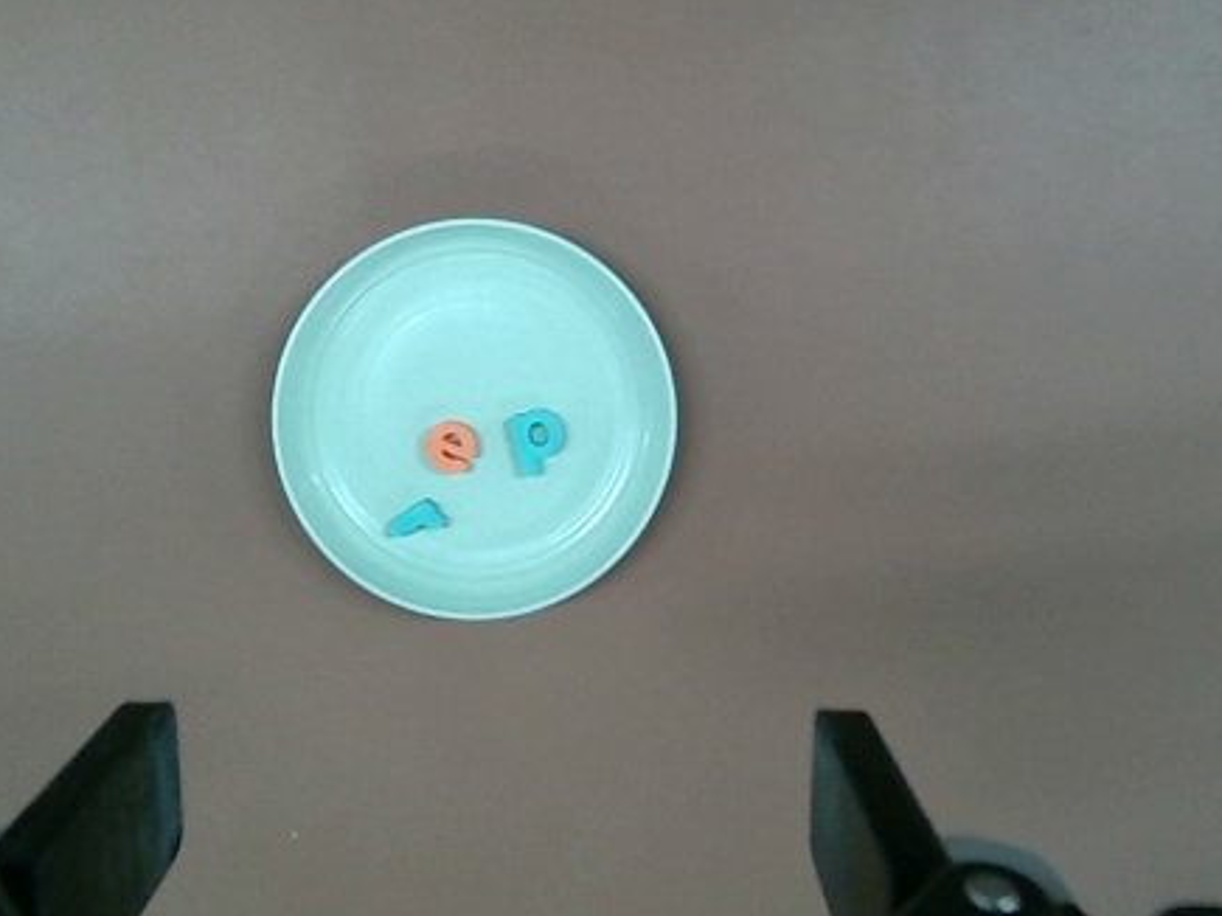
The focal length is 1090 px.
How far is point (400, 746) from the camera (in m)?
0.571
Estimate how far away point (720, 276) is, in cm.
56.0
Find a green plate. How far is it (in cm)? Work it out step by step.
Location: (473, 321)
Edges: (385, 240), (563, 597)
Size in pixels = √((563 - 385)² + (597 - 240)²) = 399 px
Real size ≈ 19.9 cm
Distance from the camera = focal length · real size / size in pixels = 1090 · 19.9 / 399 = 54.4 cm
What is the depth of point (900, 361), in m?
0.564
